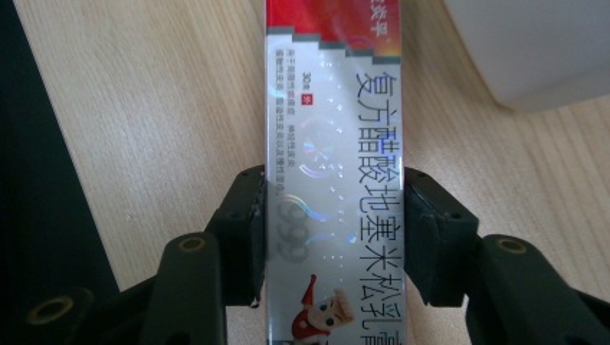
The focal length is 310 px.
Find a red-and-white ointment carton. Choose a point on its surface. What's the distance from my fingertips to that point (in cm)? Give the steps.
Where the fingertips would meet: pixel (329, 190), depth ~ 11.2 cm
Red-and-white ointment carton: pixel (335, 226), depth ~ 8.3 cm
Ahead = object depth - fingertip depth = 8.3 - 11.2 = -2.9 cm
Right of the fingertips ~ 0.0 cm
Down from the fingertips ~ 0.8 cm
Distance = sqrt(ahead**2 + right**2 + down**2) = sqrt((-2.9)**2 + 0.0**2 + 0.8**2) = 3.0 cm
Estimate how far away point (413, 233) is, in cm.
8.0
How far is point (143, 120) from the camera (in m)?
0.117
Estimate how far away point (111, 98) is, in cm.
11.8
